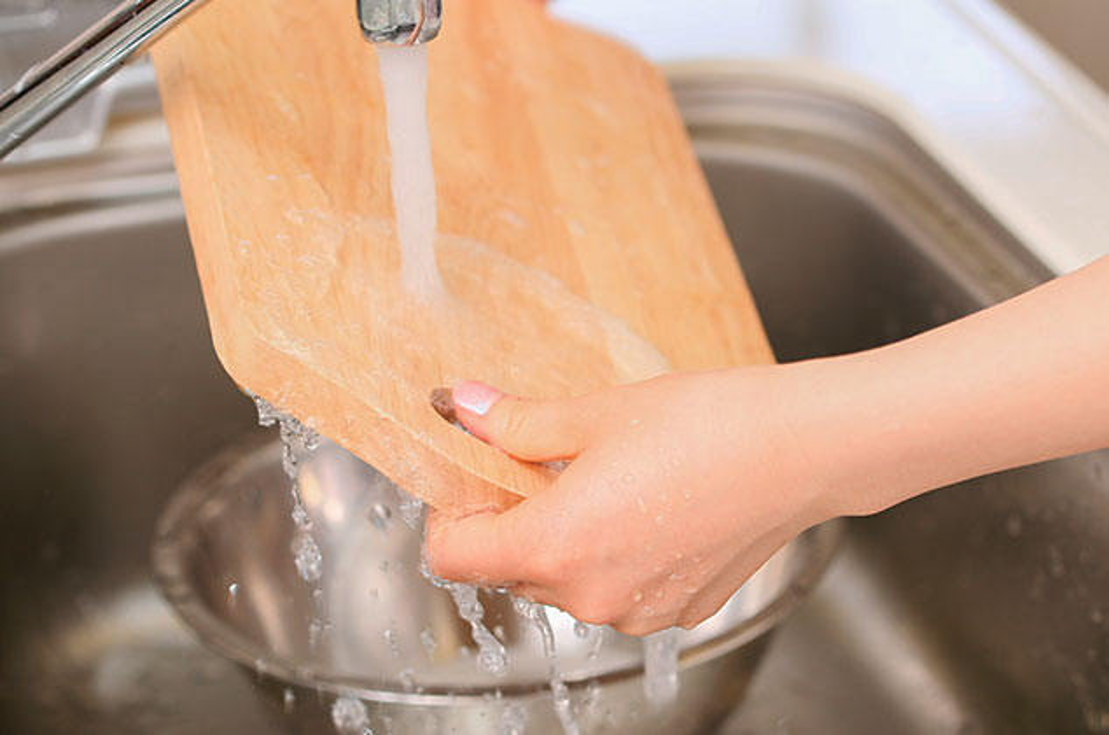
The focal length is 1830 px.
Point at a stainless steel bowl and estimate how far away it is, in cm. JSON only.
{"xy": [406, 611], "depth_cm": 68.9}
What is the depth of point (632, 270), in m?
0.616
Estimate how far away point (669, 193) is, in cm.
65.8
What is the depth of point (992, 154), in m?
0.691
